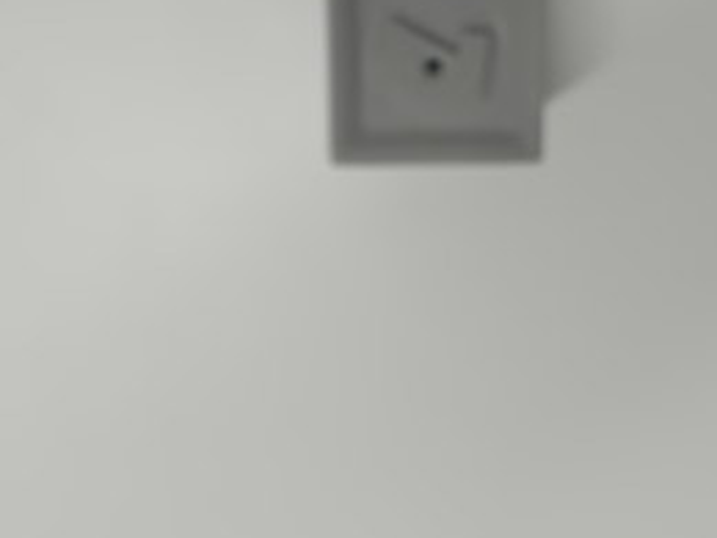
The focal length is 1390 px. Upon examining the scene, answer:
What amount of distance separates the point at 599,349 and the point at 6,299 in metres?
0.180

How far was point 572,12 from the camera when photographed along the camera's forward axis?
39.0 cm

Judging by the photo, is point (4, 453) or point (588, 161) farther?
point (4, 453)

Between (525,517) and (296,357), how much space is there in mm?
89

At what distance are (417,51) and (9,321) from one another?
0.532 ft

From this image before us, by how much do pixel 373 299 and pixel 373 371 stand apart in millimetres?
23

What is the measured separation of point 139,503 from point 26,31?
15.1 centimetres

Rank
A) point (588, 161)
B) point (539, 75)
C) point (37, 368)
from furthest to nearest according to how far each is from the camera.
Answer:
point (37, 368)
point (588, 161)
point (539, 75)

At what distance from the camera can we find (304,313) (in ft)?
1.389

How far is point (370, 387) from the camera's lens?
1.410 ft

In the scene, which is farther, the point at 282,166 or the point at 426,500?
the point at 426,500

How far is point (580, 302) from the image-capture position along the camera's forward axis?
41.7 cm

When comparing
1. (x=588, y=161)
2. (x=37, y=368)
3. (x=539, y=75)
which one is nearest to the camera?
(x=539, y=75)

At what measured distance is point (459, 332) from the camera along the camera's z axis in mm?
422

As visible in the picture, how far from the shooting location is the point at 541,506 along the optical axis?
43.9cm

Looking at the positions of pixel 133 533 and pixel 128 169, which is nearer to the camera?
pixel 128 169

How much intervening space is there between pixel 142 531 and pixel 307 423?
6.5 centimetres

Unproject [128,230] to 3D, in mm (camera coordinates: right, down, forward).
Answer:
(-68, -12, 418)

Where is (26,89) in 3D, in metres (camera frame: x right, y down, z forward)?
(-0.096, -0.052, 0.407)

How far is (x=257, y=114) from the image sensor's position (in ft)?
1.329

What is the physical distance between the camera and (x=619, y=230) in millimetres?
409

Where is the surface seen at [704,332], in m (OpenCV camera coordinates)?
(0.105, 0.019, 0.418)

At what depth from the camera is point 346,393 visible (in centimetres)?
43.1
